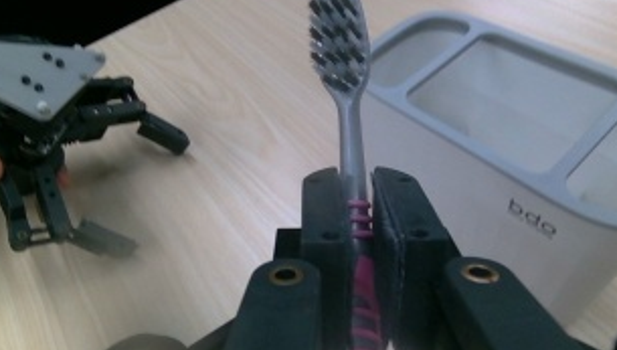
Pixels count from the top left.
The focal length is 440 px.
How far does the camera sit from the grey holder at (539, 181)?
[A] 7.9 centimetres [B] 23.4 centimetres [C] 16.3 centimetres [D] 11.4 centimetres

[C] 16.3 centimetres

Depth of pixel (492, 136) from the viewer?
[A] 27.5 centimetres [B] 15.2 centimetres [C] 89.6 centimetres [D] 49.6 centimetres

[A] 27.5 centimetres

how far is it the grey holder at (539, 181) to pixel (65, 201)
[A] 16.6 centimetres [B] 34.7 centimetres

[B] 34.7 centimetres

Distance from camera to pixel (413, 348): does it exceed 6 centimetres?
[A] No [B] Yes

[B] Yes

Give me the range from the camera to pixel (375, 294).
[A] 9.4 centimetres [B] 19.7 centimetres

[A] 9.4 centimetres

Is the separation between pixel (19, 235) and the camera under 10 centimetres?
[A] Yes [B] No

[B] No

